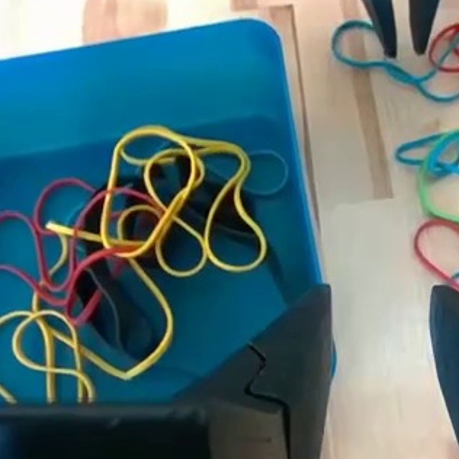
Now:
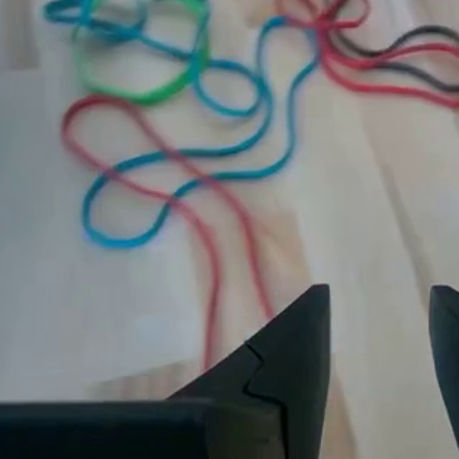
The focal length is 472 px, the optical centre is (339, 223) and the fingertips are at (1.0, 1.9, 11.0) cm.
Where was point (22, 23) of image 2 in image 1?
[379, 165]
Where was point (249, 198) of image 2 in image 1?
out of view
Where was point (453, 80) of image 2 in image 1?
out of view
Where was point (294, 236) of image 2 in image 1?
out of view
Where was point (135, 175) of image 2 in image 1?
out of view
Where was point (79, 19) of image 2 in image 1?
[423, 163]
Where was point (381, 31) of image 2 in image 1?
out of view
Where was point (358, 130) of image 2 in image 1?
out of view
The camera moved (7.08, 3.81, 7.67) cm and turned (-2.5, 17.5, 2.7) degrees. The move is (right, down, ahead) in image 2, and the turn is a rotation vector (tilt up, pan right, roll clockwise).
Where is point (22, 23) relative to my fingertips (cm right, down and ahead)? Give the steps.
Match in image 1: (379, 165)
Lens distortion: small
Corrected for the turn = (379, 165) rotated by (2.5, -17.5, -2.7) degrees = (229, 144)
Shift in x = 229 - 22 = 207 px
Pixels from centre = 229 - 339 = -110 px
Depth = (focal length · move right - pixels from centre · move ahead) / shift = (472 · 7.08 - (-110) · 7.67) / 207 = (3341.76 - (-843.7)) / 207 = 4185.46 / 207 = 20.2 cm
Right of the camera ≈ -13.8 cm
Down from the camera ≈ -8.7 cm
Offset = (right, down, depth) - fingertips = (-13.8, -8.7, 20.2) - (1.0, 1.9, 11.0) = (-14.8, -10.6, 9.2) cm
Between the fingers? no
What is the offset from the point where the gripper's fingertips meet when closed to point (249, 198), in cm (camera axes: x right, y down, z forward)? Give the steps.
Match in image 1: out of view, so can't triangulate
Depth by eye ≈ 19.2 cm
Right of the camera = (x - centre x) · depth / focal length = (249 - 339) · 19.2 / 472 = -3.7 cm
Down from the camera = (y - centre y) · depth / focal length = (198 - 223) · 19.2 / 472 = -1.0 cm
Offset = (right, down, depth) - fingertips = (-3.7, -1.0, 19.2) - (1.0, 1.9, 11.0) = (-4.7, -2.9, 8.2) cm
Between the fingers? no
